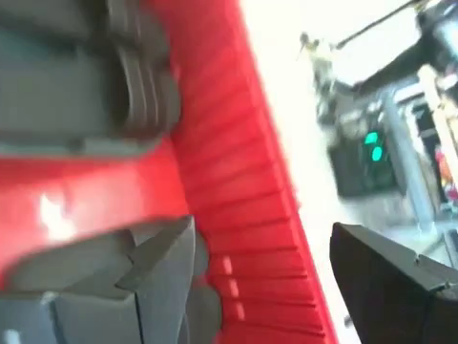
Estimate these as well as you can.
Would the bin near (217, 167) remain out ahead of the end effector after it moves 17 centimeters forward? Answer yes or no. yes
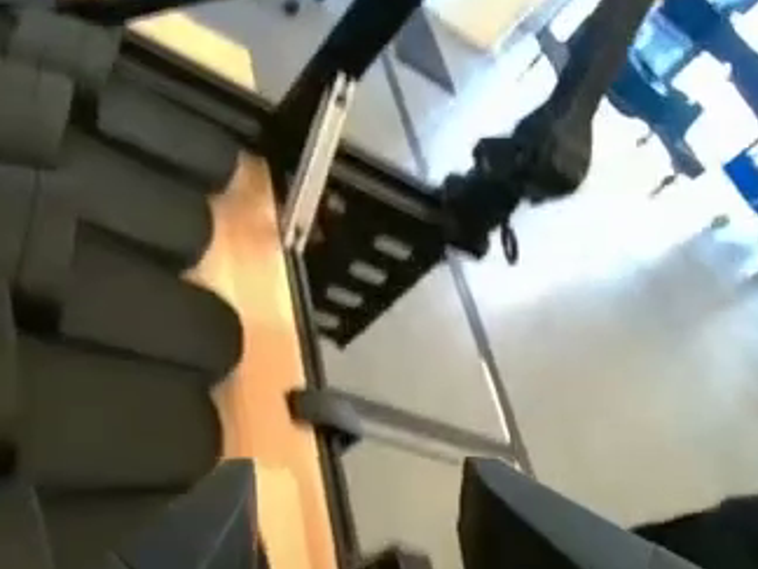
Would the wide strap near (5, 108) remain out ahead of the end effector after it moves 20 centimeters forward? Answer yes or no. yes
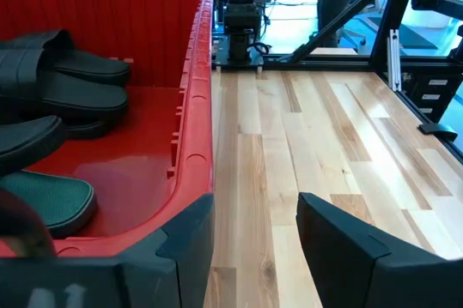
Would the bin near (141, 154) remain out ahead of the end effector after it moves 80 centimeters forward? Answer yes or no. no
